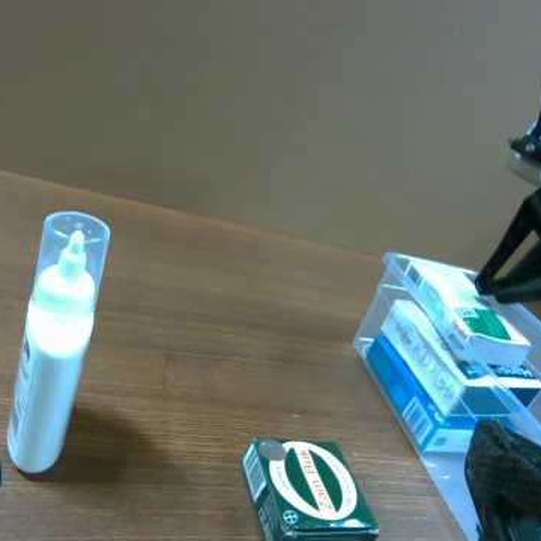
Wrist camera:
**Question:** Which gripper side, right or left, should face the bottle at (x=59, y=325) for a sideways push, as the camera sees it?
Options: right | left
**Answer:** left

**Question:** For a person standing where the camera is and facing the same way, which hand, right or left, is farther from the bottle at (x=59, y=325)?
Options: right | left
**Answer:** right

